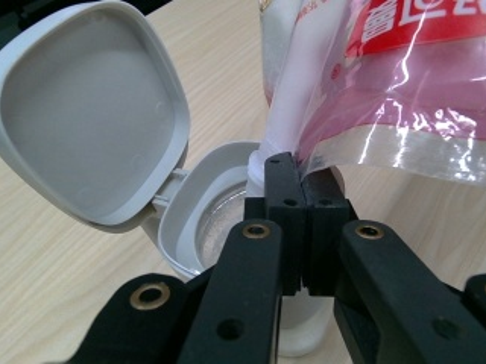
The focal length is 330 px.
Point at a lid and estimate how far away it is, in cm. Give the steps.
Position in the image: (87, 114)
Edge pixels: (20, 35), (165, 179)
Span in pixels = √((165 - 20)² + (179 - 35)²) = 204 px
Physical span ≈ 7.6 cm
Depth = focal length · physical span / span in pixels = 330 · 7.6 / 204 = 12.3 cm
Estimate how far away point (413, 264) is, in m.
0.065
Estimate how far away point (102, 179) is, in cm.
13.0
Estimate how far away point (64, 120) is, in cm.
11.3
